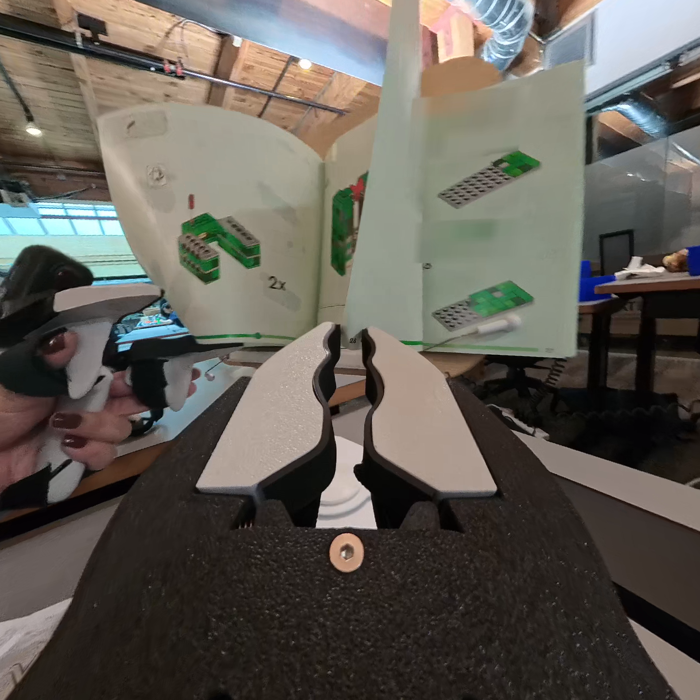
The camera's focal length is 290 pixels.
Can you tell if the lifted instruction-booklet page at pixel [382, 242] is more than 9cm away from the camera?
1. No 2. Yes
2
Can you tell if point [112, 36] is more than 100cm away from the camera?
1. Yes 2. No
1
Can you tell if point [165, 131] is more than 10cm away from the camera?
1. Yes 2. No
1
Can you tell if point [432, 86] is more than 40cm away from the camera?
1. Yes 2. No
2
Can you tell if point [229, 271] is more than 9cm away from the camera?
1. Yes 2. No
1
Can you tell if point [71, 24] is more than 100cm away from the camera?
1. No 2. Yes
2
